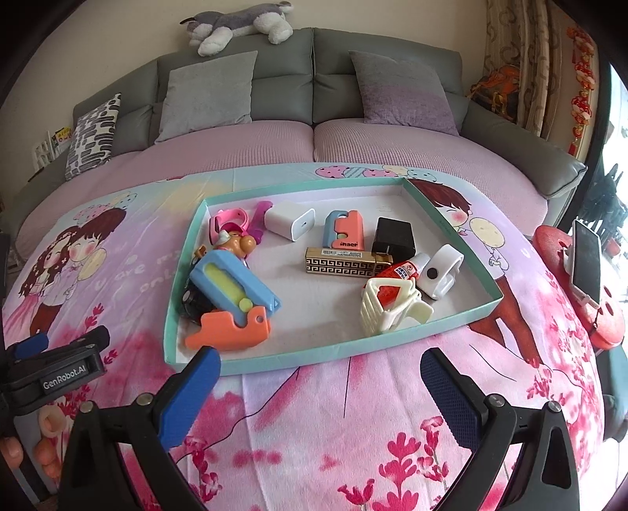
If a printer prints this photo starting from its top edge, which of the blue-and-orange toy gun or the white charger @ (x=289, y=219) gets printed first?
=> the white charger
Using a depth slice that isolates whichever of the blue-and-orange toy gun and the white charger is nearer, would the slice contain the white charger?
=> no
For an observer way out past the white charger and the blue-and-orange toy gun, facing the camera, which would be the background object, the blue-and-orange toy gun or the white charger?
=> the blue-and-orange toy gun
